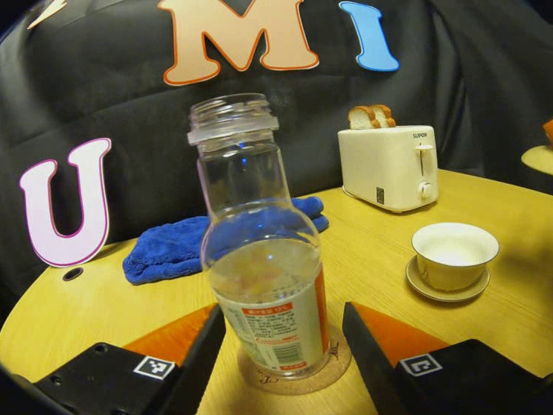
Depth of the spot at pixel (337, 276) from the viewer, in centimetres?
Roughly 24.9 centimetres.
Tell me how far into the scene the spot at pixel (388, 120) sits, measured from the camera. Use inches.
Around 16.1 inches.
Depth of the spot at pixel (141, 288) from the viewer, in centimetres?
I'd say 27.6 centimetres.
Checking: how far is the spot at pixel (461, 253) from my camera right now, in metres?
Depth: 0.192 metres.
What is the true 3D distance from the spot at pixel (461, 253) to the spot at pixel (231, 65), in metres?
roughly 0.536 metres
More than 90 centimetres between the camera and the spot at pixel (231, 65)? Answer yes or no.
no
